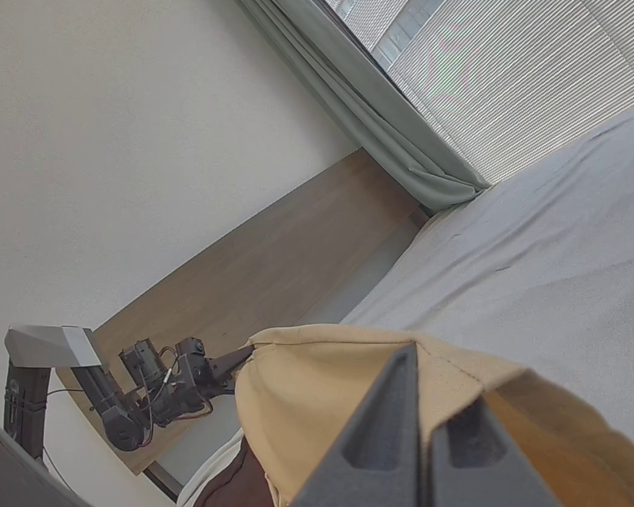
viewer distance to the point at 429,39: 98 cm
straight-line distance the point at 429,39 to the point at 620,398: 127 cm
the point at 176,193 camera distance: 116 cm
